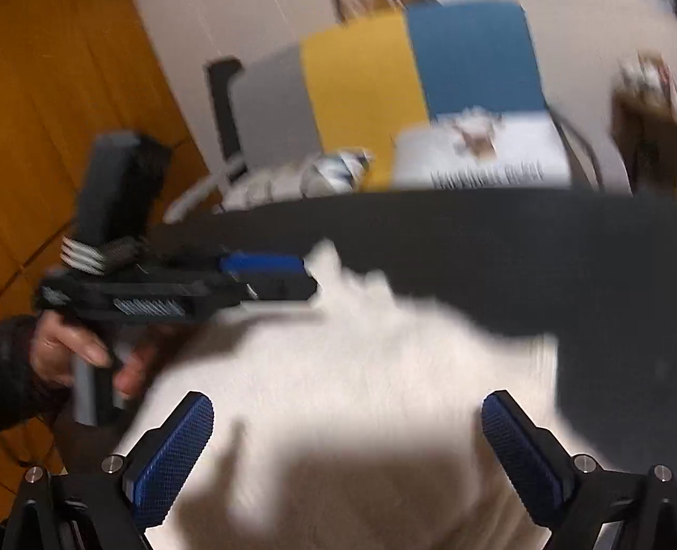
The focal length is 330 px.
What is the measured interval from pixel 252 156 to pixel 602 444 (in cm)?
136.1

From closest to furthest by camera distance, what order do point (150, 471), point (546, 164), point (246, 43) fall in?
1. point (150, 471)
2. point (546, 164)
3. point (246, 43)

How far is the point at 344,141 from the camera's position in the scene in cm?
107.2

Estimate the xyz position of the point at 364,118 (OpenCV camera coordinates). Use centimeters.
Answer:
(8.5, -52.4, 100.2)

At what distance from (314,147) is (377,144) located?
0.236m

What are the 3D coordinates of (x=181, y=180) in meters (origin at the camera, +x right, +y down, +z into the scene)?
(-0.826, -0.511, 1.538)

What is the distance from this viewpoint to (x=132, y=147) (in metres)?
0.146

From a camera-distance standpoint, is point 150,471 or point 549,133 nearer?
point 150,471

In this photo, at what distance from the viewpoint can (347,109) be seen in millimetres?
1009

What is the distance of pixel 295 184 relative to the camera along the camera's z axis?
0.914 meters

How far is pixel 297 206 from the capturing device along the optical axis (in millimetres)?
572

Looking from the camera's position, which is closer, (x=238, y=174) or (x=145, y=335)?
(x=145, y=335)

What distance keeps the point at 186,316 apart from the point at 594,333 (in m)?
0.290

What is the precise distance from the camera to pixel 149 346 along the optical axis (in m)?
0.205

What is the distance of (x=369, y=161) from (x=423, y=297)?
0.845 m

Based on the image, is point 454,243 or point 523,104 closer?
point 454,243

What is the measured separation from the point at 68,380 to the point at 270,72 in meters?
1.231

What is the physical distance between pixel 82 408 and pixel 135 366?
5.9 cm

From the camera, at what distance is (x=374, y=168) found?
1083 mm

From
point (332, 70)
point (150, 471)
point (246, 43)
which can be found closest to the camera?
point (150, 471)

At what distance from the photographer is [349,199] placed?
0.520 meters

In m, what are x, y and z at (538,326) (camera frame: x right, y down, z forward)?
(0.162, 0.038, 0.225)

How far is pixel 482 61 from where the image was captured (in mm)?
765
